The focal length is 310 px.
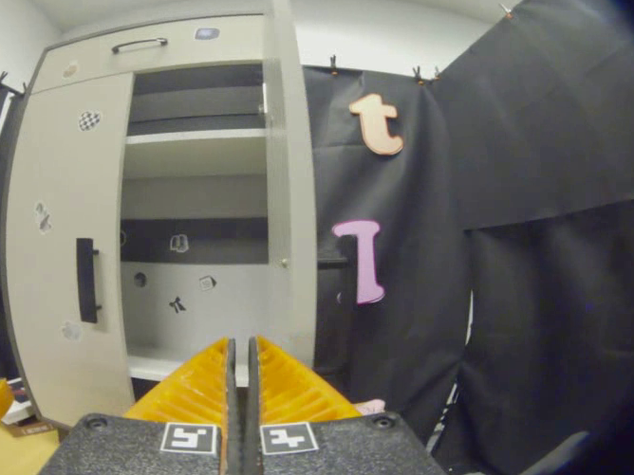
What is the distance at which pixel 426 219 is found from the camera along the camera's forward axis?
1071 millimetres

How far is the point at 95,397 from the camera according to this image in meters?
0.368

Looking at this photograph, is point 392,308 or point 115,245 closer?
point 115,245

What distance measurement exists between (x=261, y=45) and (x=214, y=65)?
95 mm

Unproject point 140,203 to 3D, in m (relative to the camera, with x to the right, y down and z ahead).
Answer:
(-0.425, -0.094, 0.647)

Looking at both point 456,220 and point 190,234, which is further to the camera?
point 456,220

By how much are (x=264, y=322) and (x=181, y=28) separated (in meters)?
0.769

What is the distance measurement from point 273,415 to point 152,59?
1.979ft

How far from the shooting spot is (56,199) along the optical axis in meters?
0.357

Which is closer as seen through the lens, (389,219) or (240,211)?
(240,211)

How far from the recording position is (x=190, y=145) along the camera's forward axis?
442 mm

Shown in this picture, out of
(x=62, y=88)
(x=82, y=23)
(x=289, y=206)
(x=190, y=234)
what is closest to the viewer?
(x=289, y=206)

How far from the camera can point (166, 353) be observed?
61.7 cm

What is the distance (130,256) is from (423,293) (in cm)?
96.4

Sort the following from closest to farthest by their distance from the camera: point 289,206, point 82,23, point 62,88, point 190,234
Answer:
point 289,206 < point 62,88 < point 190,234 < point 82,23

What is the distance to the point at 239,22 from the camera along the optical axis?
0.438 metres

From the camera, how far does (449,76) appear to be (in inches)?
39.69

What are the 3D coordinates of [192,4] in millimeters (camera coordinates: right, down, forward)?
(-567, -1463, 1092)

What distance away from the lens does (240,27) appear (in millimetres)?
437

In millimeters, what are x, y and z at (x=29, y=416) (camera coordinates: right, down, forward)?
(-657, 554, 365)

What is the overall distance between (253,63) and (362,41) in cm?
102.0

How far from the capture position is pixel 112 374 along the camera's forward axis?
37.7cm

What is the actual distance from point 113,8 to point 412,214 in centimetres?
203.6
